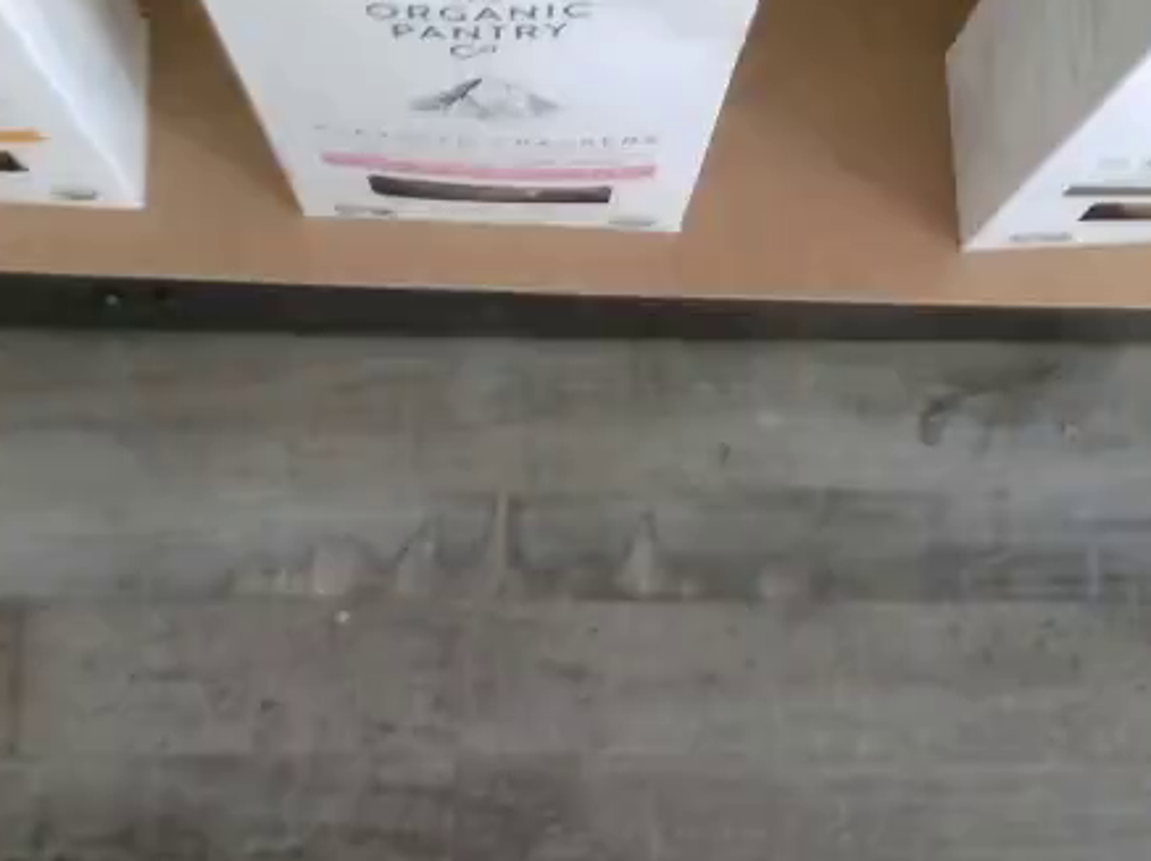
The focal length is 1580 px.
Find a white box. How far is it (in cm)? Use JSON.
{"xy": [470, 35], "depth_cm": 35.3}
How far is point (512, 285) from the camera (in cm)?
50.4
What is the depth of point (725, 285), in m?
0.506
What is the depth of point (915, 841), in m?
0.550
